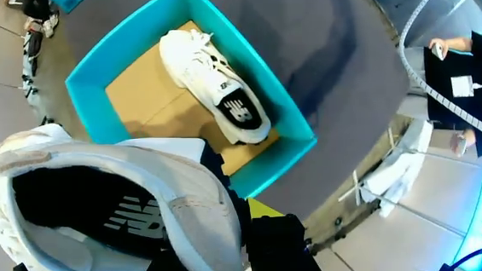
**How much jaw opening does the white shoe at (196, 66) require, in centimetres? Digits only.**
7.6

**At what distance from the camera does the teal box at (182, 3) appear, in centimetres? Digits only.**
29.6

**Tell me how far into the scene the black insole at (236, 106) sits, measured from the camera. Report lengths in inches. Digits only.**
13.8

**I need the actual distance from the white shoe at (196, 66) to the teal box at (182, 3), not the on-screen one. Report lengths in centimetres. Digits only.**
15.7

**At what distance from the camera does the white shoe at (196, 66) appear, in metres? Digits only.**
0.291

